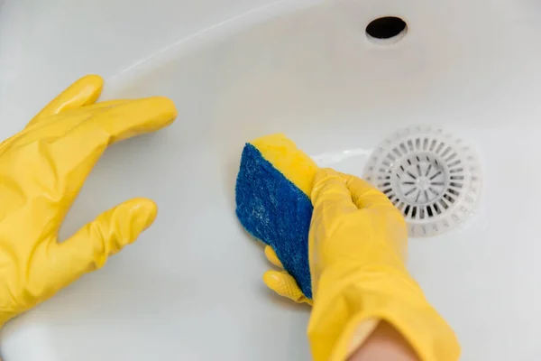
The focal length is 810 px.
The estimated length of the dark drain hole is 2.4 centimetres.
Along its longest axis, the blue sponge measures 9.5 centimetres.
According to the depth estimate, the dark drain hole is 48.4 centimetres from the camera.
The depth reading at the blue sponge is 46.4 centimetres.
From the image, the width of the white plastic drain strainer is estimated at 7.3 centimetres.
